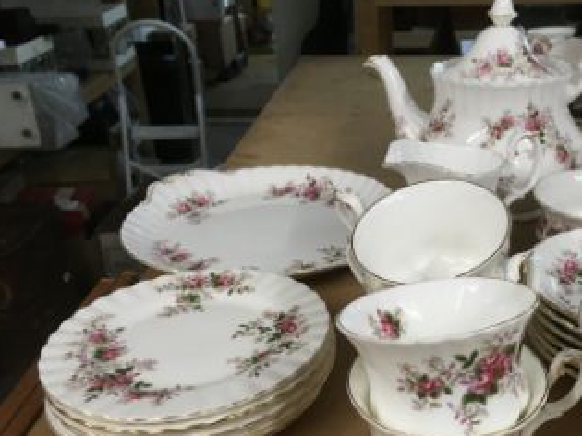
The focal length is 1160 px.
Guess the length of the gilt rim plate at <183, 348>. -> 17.9 cm
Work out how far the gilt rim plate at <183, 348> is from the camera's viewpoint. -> 71.0 cm
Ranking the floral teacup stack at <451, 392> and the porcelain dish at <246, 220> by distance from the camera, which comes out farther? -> The porcelain dish
